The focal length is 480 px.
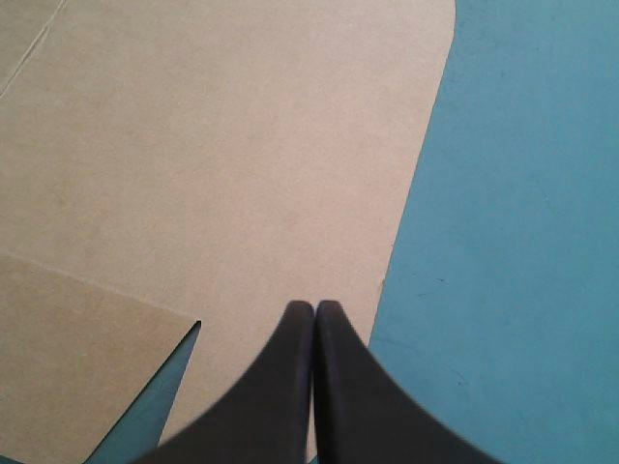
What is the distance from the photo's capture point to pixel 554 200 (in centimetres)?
34.7

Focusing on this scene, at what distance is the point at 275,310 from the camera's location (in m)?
0.29

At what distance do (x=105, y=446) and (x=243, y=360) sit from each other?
0.271 ft

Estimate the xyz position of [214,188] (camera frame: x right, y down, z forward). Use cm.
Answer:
(-6.2, -1.4, 31.6)

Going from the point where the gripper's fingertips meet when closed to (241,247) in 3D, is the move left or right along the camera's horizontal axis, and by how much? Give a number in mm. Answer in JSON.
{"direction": "left", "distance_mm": 44}

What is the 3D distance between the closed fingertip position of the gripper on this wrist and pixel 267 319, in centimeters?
17.4

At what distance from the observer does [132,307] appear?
0.28m

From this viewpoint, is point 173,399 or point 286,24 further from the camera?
point 286,24

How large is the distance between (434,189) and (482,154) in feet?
0.16

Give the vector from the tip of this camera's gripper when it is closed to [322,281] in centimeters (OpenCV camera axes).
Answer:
(0.8, 1.4, 18.2)

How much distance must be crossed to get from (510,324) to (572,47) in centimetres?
24.0

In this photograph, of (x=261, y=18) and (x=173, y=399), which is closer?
(x=173, y=399)

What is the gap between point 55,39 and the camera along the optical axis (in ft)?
1.11

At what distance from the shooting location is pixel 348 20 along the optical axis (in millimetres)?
380

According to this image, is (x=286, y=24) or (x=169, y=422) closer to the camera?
(x=169, y=422)

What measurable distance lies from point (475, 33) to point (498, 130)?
8.9cm

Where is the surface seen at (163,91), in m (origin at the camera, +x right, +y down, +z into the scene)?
(-0.101, -0.083, 0.336)

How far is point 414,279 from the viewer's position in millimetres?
314

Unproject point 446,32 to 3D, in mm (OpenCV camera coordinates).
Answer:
(111, -143, 387)

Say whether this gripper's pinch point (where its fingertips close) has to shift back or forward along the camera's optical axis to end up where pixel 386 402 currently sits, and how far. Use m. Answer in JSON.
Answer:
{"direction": "back", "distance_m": 0.047}

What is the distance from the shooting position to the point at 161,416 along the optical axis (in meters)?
0.27

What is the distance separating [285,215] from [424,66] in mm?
166

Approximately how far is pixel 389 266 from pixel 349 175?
68mm

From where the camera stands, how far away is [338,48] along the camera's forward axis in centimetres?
37.0

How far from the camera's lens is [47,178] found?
11.91 inches
